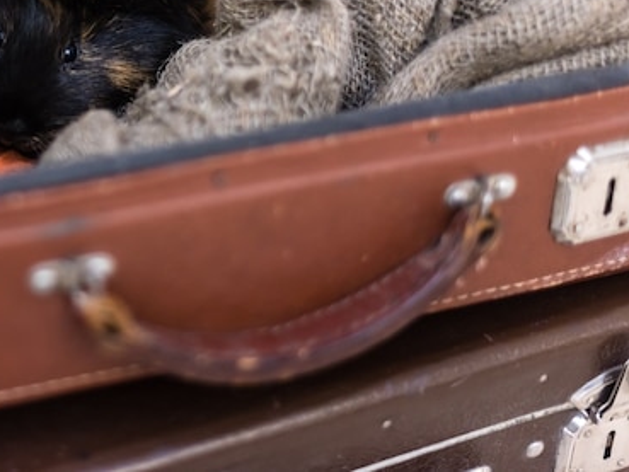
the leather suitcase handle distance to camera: 564 mm
